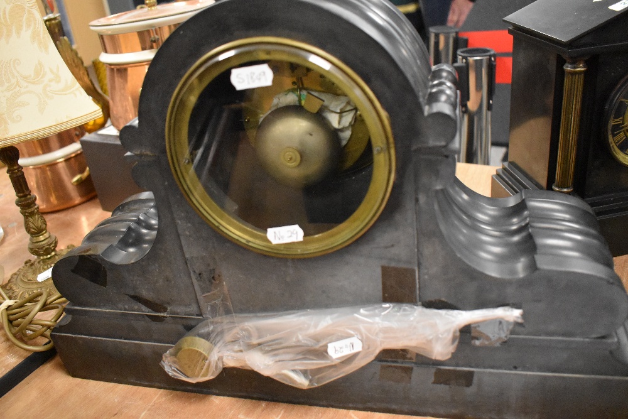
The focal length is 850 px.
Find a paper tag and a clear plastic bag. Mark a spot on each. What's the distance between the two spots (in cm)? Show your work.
Paper tag: at (252, 76), depth ≈ 59.5 cm
Clear plastic bag: at (319, 341), depth ≈ 66.5 cm
Gap across the image ≈ 20.1 cm
Depth gap = 66.5 − 59.5 = 7.0 cm
Distance = √(gap across the image² + depth gap²) = √(20.1² + 7.0²) = 21.3 cm
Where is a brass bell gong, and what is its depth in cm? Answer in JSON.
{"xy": [297, 146], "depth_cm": 61.6}
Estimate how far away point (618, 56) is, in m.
0.77
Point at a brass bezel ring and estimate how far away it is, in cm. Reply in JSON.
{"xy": [318, 65], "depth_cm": 57.3}
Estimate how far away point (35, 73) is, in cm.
72.7
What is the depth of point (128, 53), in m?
0.94
